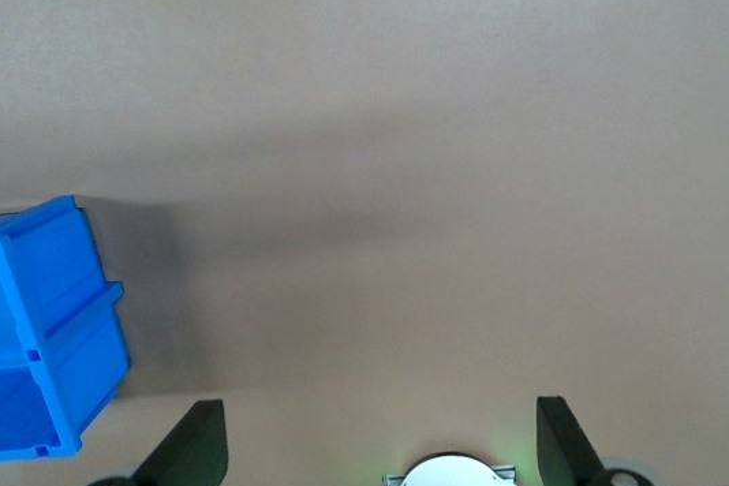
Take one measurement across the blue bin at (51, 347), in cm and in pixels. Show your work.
Actual size: about 27.0 cm
Edge pixels: (52, 201), (52, 455)
Size in pixels = 455 - 201 = 254 px
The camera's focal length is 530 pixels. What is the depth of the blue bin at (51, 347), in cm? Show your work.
Distance = focal length * actual size / size in pixels = 530 * 27.0 / 254 = 56.3 cm
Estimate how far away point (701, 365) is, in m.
0.675
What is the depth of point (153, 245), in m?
0.639
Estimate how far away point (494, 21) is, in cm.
55.1
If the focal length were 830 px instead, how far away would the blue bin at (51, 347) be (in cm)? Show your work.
Distance = focal length * actual size / size in pixels = 830 * 27.0 / 254 = 88.2 cm
